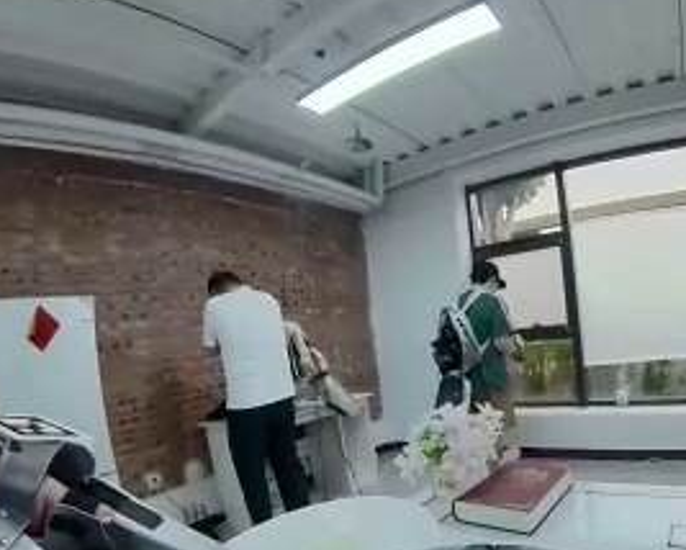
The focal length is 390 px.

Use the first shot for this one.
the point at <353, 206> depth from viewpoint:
422 cm.
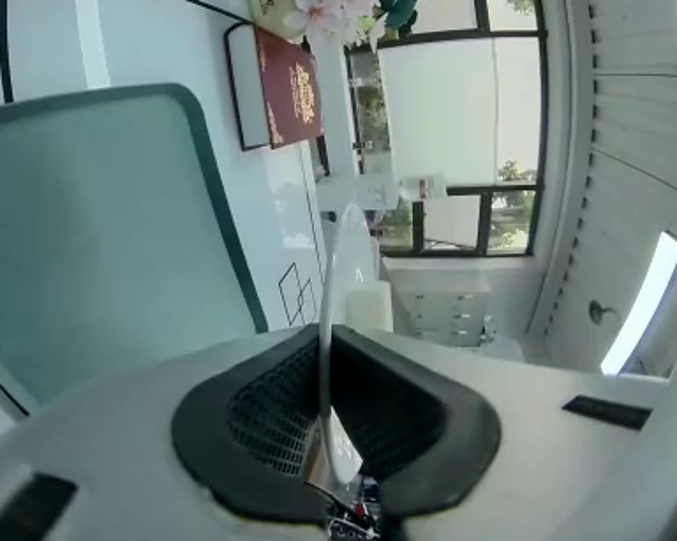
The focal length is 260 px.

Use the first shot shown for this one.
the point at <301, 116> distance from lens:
328 cm.
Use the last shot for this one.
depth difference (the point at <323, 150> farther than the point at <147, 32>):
257 cm.
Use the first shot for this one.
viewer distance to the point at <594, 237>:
286 cm.
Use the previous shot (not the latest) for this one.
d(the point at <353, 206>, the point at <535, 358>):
241 cm.
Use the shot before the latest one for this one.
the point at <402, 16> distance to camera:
216 cm.
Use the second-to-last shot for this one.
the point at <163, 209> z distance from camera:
305 cm.
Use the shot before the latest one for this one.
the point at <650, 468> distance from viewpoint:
191 cm.
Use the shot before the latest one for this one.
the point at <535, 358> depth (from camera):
312 cm.
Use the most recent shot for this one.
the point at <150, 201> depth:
19 cm.
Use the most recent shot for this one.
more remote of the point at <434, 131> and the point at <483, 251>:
The point at <483, 251>.
